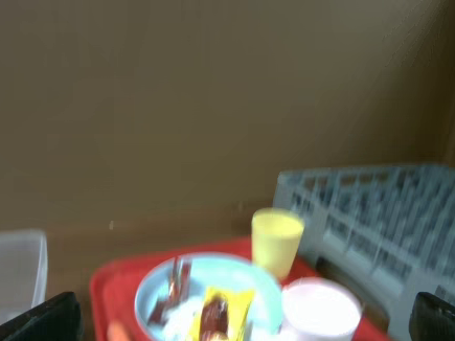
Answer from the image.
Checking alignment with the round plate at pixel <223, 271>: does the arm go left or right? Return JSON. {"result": "left"}
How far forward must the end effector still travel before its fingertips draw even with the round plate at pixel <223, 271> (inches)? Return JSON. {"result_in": 12.7}
